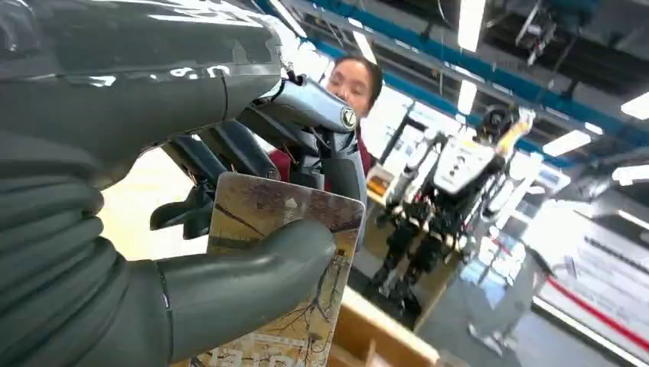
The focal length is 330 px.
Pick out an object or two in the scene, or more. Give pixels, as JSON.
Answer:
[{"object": "card", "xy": [256, 202]}]

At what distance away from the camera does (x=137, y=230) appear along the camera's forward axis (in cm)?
45.4

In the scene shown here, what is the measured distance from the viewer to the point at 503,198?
1.840 metres
